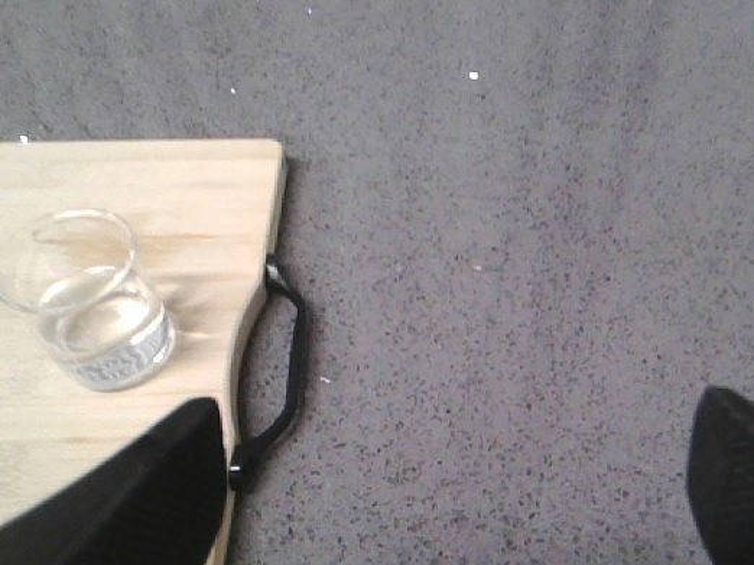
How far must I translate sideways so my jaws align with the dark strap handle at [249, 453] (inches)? 3.3 inches to the left, more or less.
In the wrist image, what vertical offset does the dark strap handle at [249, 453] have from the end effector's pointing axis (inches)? Offset is 4.0 inches down.
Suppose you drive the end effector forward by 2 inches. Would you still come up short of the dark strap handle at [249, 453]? Yes.
